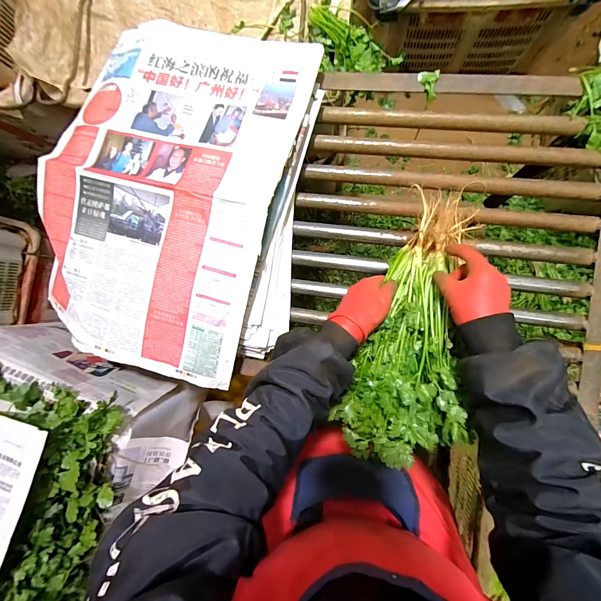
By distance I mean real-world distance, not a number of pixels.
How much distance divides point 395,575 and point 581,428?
0.24 metres

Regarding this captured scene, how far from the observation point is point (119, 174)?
18.36 inches

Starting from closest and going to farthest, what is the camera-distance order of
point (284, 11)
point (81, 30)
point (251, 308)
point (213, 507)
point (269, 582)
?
point (269, 582) → point (213, 507) → point (251, 308) → point (284, 11) → point (81, 30)

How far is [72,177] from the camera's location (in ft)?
1.58

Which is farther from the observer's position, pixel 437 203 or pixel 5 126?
pixel 5 126

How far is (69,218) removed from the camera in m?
0.49

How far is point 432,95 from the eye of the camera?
464mm

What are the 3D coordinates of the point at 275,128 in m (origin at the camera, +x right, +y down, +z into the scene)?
(-0.035, -0.246, 0.441)

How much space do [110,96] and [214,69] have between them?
0.585 ft

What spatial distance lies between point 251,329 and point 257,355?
0.05 m

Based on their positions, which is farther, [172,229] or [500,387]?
[172,229]

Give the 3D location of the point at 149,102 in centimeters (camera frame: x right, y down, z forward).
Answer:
(-24.1, -31.5, 48.9)

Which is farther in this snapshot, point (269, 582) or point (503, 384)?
point (503, 384)

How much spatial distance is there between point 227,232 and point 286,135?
16.3cm

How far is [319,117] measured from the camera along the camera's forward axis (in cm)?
50.0

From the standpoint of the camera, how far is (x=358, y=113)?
19.12 inches

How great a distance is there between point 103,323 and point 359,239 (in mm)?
421

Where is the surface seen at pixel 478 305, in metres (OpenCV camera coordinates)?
(0.202, 0.005, 0.350)

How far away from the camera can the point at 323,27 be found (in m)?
0.59

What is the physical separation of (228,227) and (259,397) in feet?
0.75

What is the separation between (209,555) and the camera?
0.23m

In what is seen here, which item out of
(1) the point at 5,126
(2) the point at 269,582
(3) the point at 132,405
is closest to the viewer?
(2) the point at 269,582

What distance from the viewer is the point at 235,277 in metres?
0.43
